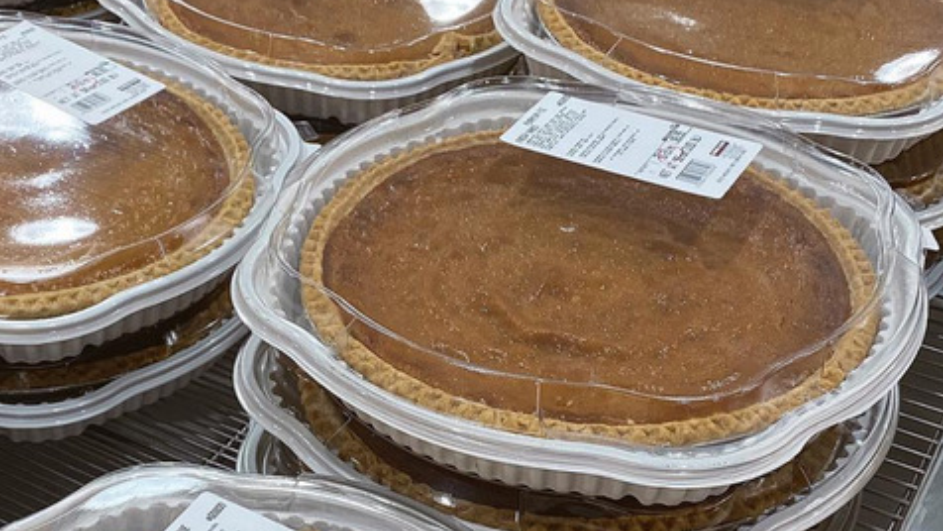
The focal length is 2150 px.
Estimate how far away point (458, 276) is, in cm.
112.5
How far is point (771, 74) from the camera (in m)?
1.29
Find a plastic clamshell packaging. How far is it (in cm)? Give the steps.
Position in the image: (577, 240)
Opposite edges: (238, 270), (922, 329)
Size in the image = sqrt((922 - 238)^2 + (329 - 270)^2) = 687 px
Real size: about 34.8 cm
Depth = focal length * real size / size in the image = 2150 * 34.8 / 687 = 108.9 cm
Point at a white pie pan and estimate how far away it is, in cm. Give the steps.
Position in the image: (583, 454)
Opposite edges: (232, 288), (922, 329)
Size in the image = sqrt((922 - 232)^2 + (329 - 288)^2) = 691 px
Real size: about 34.2 cm
Depth = focal length * real size / size in the image = 2150 * 34.2 / 691 = 106.4 cm
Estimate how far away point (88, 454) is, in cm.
118.6
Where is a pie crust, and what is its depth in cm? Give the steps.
Position in the image: (561, 426)
Opposite edges: (304, 296), (866, 351)
Size in the image = sqrt((866 - 304)^2 + (351 - 296)^2) = 565 px
Real size: about 28.3 cm
Depth = focal length * real size / size in the image = 2150 * 28.3 / 565 = 107.7 cm
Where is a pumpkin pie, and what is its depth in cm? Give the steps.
Position in the image: (585, 296)
Opposite edges: (300, 264), (874, 327)
Size in the image = sqrt((874 - 300)^2 + (327 - 264)^2) = 577 px
Real size: about 30.0 cm
Depth = focal length * real size / size in the image = 2150 * 30.0 / 577 = 111.8 cm
